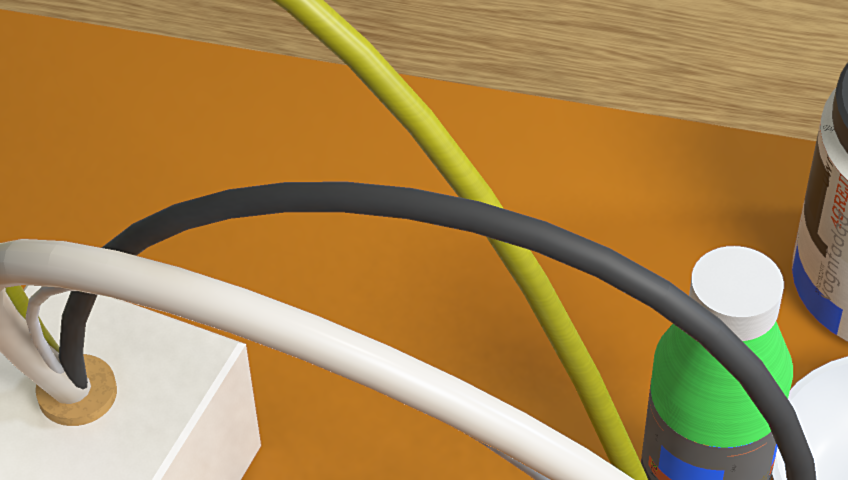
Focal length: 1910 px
From this vantage point, how far off is the bottle at (701, 393)? Answer in millimetres.
Answer: 645 millimetres
When you look at this picture and think about how far things are from the camera, which would you say is nearer, the point at (212, 354) or the point at (587, 167)?
Answer: the point at (212, 354)
Is the point at (434, 56) less than 800 millimetres out from the lens? Write 1 for yes and 0 for no.
Answer: 0
how far apart the point at (204, 413) and the bottle at (701, 393)
Answer in millimetres.
Answer: 183 millimetres
distance camera the point at (175, 346)
Answer in millimetres.
Answer: 716 millimetres
Which is farther from the spot the photo was taken from, the point at (260, 334) or the point at (780, 375)?
Answer: the point at (780, 375)
Tell me how far into the scene the point at (204, 413) sits, measured from the camera. Answer in millimetres.
Answer: 700 millimetres
Can you measure the point at (260, 334) to the point at (212, 354)? Answer in millimetres.
Answer: 172 millimetres
